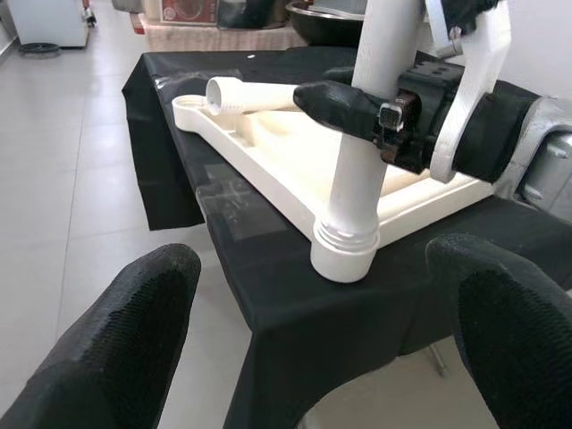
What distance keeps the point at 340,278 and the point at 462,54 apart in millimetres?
178

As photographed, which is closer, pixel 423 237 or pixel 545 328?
pixel 545 328

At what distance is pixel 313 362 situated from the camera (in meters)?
0.299

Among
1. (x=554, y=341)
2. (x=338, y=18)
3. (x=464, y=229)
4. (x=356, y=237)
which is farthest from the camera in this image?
(x=338, y=18)

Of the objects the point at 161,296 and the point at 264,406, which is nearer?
the point at 161,296

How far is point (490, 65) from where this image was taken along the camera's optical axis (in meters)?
0.177

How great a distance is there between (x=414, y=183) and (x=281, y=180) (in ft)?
0.449

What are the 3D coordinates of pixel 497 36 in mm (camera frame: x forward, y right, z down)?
(174, 100, -86)

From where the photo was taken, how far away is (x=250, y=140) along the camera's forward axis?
1.583 ft

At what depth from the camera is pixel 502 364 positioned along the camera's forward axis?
0.233 ft

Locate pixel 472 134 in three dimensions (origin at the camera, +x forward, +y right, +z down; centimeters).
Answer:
(18.9, 9.6, -4.2)

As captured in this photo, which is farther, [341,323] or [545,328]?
[341,323]

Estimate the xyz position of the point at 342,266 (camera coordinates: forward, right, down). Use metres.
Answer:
(0.284, 0.042, 0.040)

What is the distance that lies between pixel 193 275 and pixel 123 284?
2.2 cm

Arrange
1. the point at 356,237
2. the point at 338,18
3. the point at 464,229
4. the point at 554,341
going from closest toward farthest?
the point at 554,341 → the point at 356,237 → the point at 464,229 → the point at 338,18

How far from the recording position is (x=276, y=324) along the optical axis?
27.3cm

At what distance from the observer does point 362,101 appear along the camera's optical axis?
0.208 metres

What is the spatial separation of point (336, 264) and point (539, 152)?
0.153 meters

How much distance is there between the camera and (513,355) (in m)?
0.069

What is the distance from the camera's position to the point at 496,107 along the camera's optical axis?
0.185 metres

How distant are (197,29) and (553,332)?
1019mm

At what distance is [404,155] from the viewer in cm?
21.2

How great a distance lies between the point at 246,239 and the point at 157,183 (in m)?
0.689
